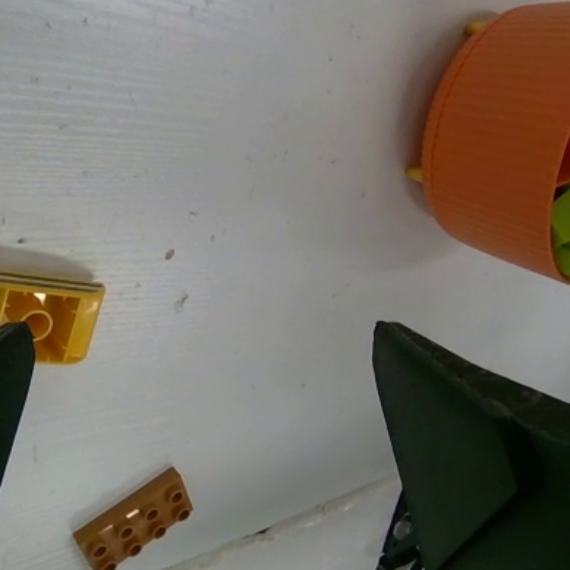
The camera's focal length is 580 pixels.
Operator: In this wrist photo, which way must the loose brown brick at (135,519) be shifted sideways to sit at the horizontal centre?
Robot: Right
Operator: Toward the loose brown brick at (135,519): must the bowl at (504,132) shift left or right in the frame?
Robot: Left
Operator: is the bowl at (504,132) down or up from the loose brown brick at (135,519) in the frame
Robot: Up
